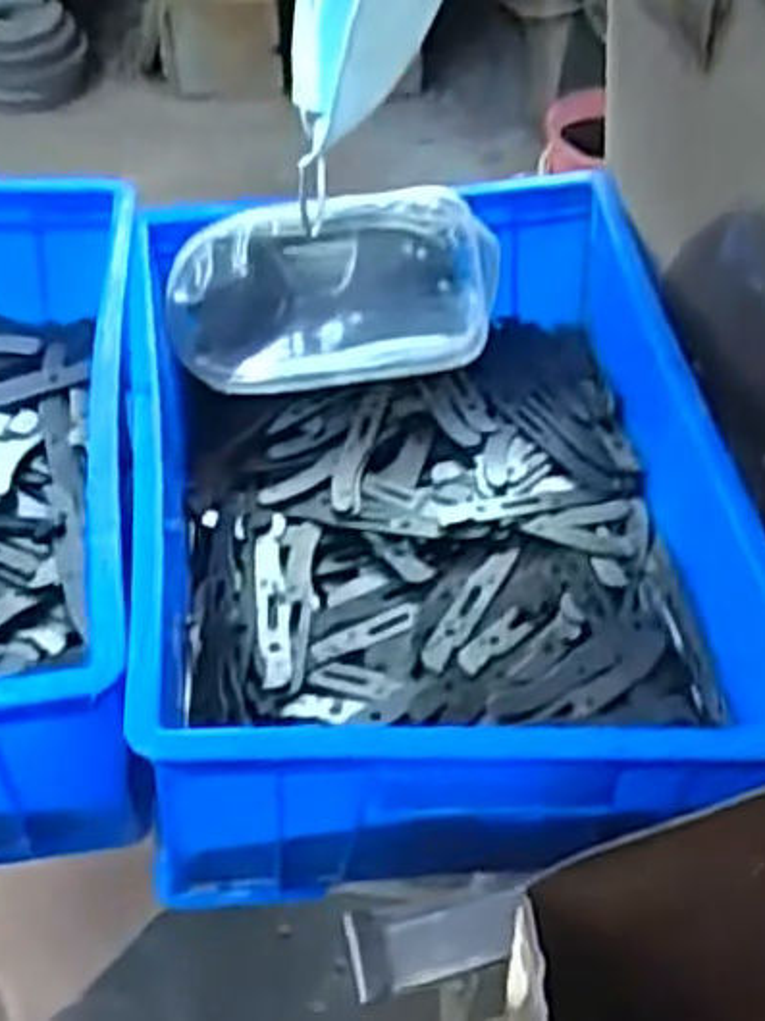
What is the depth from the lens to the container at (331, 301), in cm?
75.0
